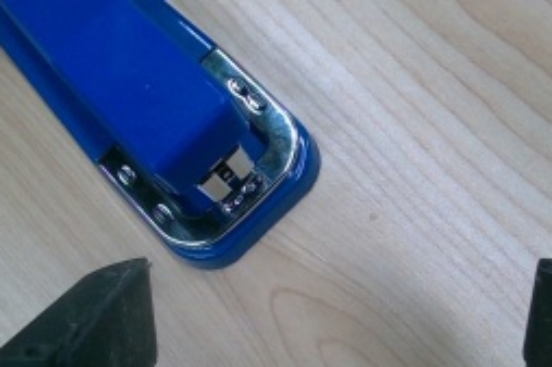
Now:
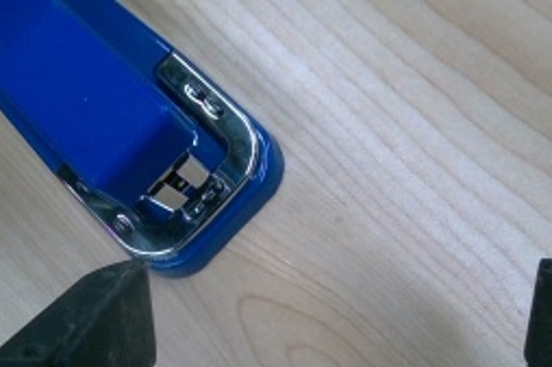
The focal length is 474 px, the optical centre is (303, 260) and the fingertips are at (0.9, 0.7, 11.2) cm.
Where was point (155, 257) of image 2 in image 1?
[192, 247]
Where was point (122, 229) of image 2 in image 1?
[162, 218]
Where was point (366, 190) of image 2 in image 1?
[400, 189]
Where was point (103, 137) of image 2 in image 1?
[163, 123]
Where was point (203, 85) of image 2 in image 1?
[246, 81]
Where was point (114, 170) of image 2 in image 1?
[173, 155]
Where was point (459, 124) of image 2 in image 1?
[494, 129]
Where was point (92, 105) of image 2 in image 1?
[153, 91]
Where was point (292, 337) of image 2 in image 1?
[323, 331]
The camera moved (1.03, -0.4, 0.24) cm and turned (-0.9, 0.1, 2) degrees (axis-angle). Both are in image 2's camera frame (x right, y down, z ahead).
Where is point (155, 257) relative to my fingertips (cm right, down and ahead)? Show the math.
Same point in image 1: (192, 247)
Lens distortion: small
Without the rotation = (192, 247) rotated by (0.9, -0.1, -2) degrees = (191, 243)
Disparity in x = 191 - 155 = 36 px
Pixels from centre = 191 - 303 = -112 px
Depth = (focal length × move right - pixels from centre × move ahead) / disparity = (474 × 1.03 - (-112) × 0.24) / 36 = (488.22 - (-26.88)) / 36 = 515.1 / 36 = 14.3 cm
Right of the camera = (x - centre x) × depth / focal length = (155 - 303) × 14.3 / 474 = -4.5 cm
Down from the camera = (y - centre y) × depth / focal length = (257 - 260) × 14.3 / 474 = -0.1 cm
From the fingertips = (right, down, depth) - fingertips = (-4.5, -0.1, 14.3) - (0.9, 0.7, 11.2) = (-5.4, -0.8, 3.1) cm
Between the fingers? no
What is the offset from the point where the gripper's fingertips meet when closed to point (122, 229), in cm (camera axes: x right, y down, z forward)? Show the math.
Same point in image 1: (162, 218)
Lens distortion: small
Without the rotation = (162, 218) rotated by (0.9, -0.1, -2) degrees = (159, 215)
Disparity in x = 159 - 122 = 37 px
Pixels from centre = 159 - 303 = -144 px
Depth = (focal length × move right - pixels from centre × move ahead) / disparity = (474 × 1.03 - (-144) × 0.24) / 37 = (488.22 - (-34.56)) / 37 = 522.78 / 37 = 14.1 cm
Right of the camera = (x - centre x) × depth / focal length = (122 - 303) × 14.1 / 474 = -5.4 cm
Down from the camera = (y - centre y) × depth / focal length = (229 - 260) × 14.1 / 474 = -0.9 cm
From the fingertips = (right, down, depth) - fingertips = (-5.4, -0.9, 14.1) - (0.9, 0.7, 11.2) = (-6.3, -1.6, 2.9) cm
Between the fingers? no
